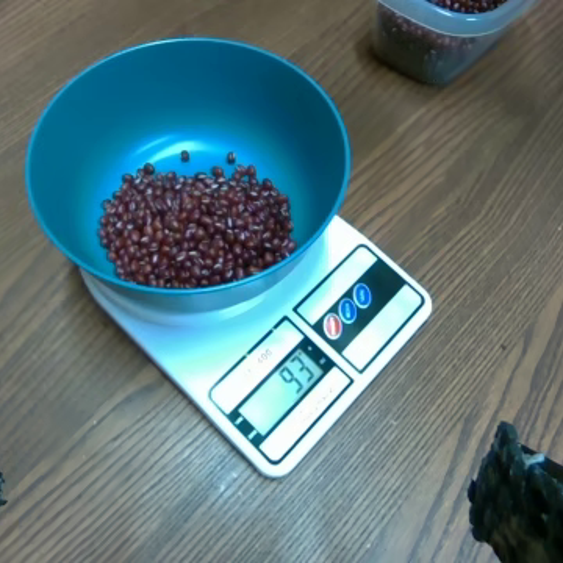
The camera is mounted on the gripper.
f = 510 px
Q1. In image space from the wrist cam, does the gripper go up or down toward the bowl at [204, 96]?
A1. up

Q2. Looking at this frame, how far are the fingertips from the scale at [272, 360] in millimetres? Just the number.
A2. 203

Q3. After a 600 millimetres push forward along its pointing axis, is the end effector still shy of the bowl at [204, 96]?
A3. No.

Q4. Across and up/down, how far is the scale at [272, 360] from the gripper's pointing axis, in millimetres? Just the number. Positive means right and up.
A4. [16, -99]

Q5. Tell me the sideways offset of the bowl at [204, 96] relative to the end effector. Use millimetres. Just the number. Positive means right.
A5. -27

